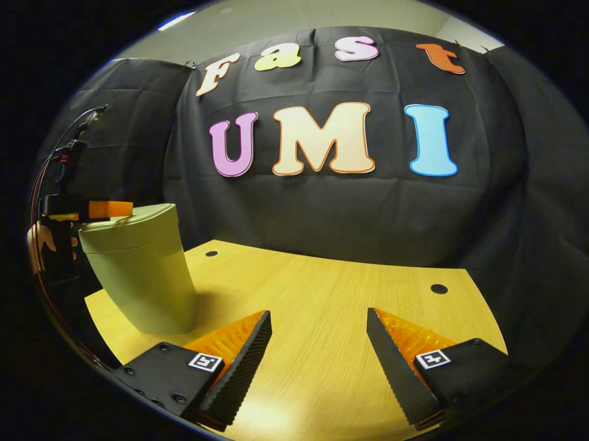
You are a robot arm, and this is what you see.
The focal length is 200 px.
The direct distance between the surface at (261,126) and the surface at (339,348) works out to 33.5 inches.
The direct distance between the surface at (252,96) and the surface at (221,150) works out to 12.2 inches.
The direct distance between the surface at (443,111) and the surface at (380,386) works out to 33.0 inches.
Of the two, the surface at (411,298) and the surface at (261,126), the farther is the surface at (261,126).
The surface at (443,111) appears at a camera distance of 17.1 inches.
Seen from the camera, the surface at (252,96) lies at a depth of 27.8 inches.
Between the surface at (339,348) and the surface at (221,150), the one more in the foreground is the surface at (339,348).
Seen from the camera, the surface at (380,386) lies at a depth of 7.3 inches.
